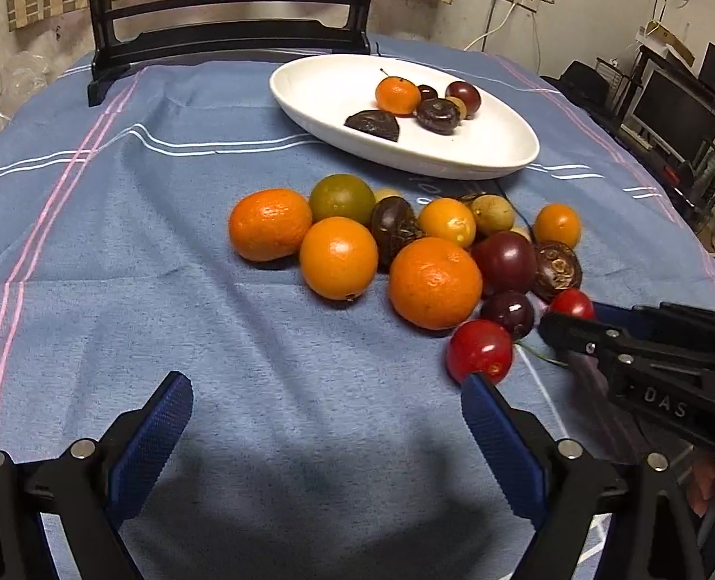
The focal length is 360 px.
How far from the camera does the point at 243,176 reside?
0.221 m

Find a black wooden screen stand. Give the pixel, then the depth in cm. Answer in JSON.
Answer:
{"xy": [226, 41], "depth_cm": 34.4}

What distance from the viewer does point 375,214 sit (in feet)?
0.579

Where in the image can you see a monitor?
[675, 116]

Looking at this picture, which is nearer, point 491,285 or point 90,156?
point 491,285

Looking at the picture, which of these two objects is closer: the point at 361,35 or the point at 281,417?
the point at 281,417

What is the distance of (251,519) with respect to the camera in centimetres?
10.4

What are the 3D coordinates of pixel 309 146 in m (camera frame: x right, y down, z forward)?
(-0.036, -0.111, 0.255)

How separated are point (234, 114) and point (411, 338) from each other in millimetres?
257

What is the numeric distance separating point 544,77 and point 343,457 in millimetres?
1530

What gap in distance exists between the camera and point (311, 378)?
144 millimetres

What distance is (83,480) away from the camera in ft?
0.160

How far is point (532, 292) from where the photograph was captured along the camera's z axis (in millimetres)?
202

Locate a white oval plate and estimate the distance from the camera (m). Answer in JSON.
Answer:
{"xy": [318, 87], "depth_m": 0.316}

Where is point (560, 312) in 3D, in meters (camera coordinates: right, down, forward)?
(0.110, 0.013, 0.168)

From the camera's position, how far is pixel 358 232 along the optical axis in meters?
0.160

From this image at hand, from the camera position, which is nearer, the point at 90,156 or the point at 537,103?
the point at 90,156

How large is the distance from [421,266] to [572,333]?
3.42 inches

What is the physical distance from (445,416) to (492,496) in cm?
4.3

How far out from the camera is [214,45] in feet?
1.122
